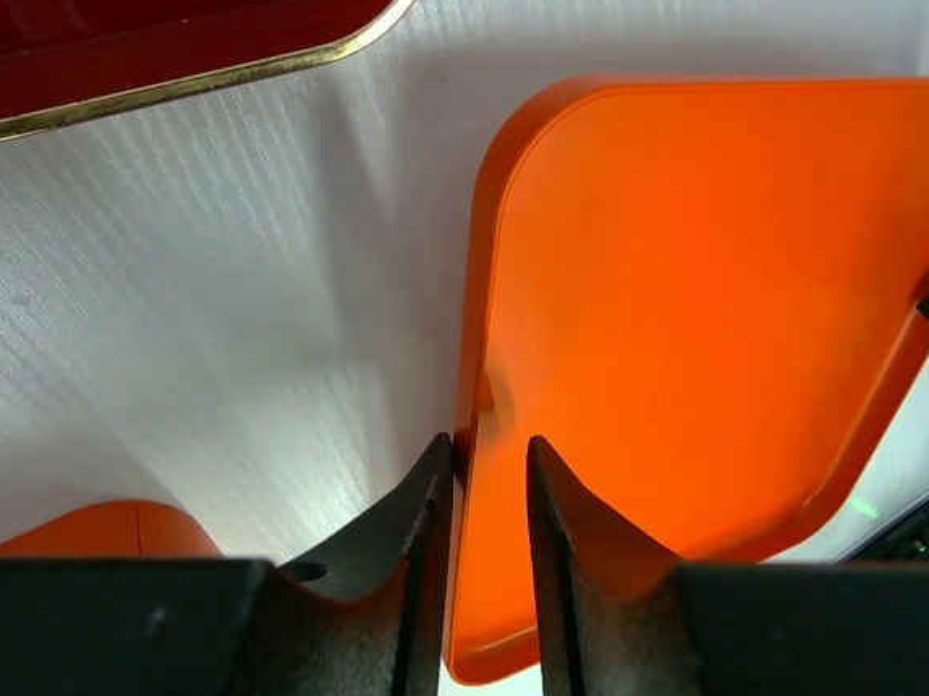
Query: For a grab at the centre of this view, which way should the robot correct to get the orange lid located at (704, 261), left or right?
Result: right
Query: Would moving the gripper right in the camera's view bring it closer to the orange lid located at (704, 261)?
Result: yes
Query: Going by the picture, should the dark red tray located at (78, 50) be shifted right or left to make it less off-centre?
Result: right
